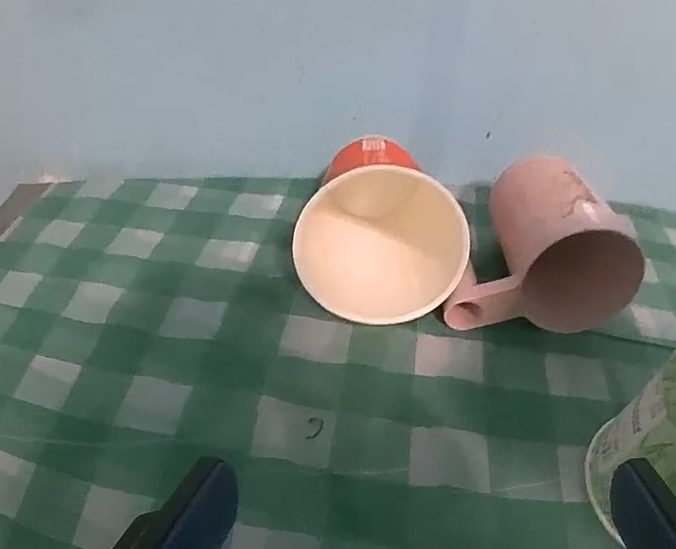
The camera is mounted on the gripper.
(1) Depth to point (x=332, y=340), please.
Solution: Its depth is about 10.3 inches.
(2) Depth to the pink mug @ (x=568, y=269), please.
Solution: Its depth is about 10.8 inches.
(3) Depth to point (x=355, y=323), please.
Solution: Its depth is about 10.6 inches.
